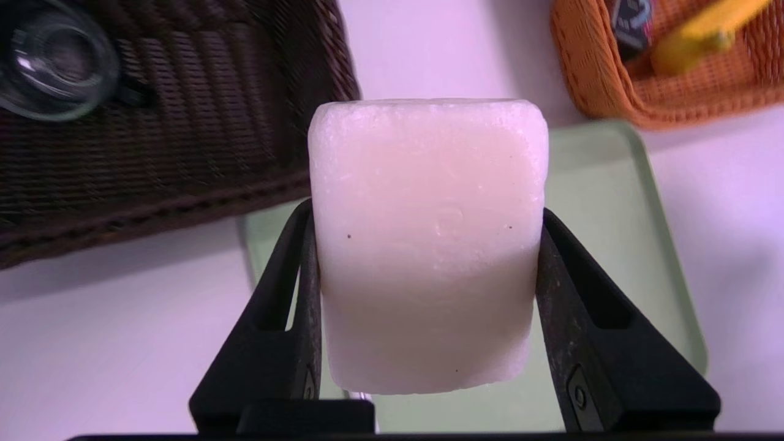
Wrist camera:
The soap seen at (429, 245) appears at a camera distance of 0.110 meters.
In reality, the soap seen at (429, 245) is 0.064 meters wide.
